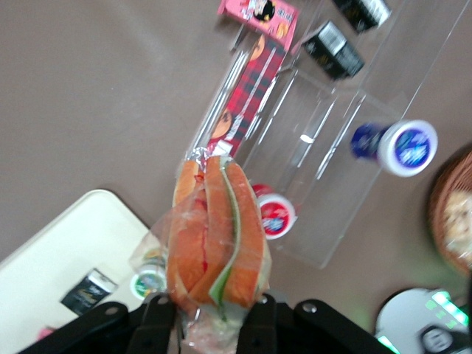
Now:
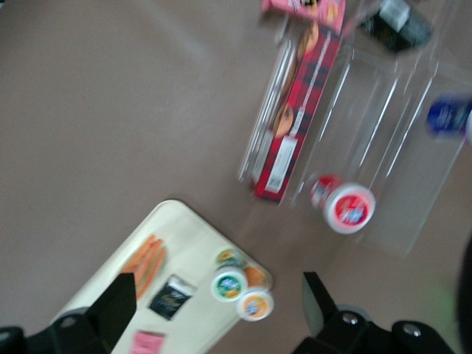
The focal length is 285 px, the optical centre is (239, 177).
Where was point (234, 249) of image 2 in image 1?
[161, 248]
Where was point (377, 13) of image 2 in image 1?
[316, 37]
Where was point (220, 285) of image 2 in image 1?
[140, 283]
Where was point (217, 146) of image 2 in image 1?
[159, 141]
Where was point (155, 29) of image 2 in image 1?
[109, 13]
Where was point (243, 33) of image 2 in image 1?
[199, 34]
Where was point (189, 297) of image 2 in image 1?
[108, 294]
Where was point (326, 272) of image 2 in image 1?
hidden
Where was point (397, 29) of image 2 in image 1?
[333, 55]
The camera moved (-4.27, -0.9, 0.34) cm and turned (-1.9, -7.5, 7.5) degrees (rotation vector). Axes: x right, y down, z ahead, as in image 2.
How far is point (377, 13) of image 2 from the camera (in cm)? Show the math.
Match in image 1: (316, 37)
Lens distortion: small
With the camera's turn undone = (316, 37) rotated by (1.9, 7.5, -7.5) degrees = (338, 7)
Disparity in x = 338 - 377 = -39 px
Pixels from centre = 338 - 239 = 99 px
Depth = (focal length * move right - pixels from centre * move ahead) / disparity = (285 * (-4.27) - 99 * 0.34) / (-39) = (-1216.95 - 33.66) / (-39) = -1250.61 / (-39) = 32.1 cm
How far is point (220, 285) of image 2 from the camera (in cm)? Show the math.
Match in image 1: (140, 283)
Lens distortion: small
With the camera's turn undone = (140, 283) rotated by (1.9, 7.5, -7.5) degrees = (194, 278)
Disparity in x = 194 - 220 = -26 px
Pixels from centre = 194 - 239 = -45 px
Depth = (focal length * move right - pixels from centre * move ahead) / disparity = (285 * (-4.27) - (-45) * 0.34) / (-26) = (-1216.95 - (-15.3)) / (-26) = -1201.65 / (-26) = 46.2 cm
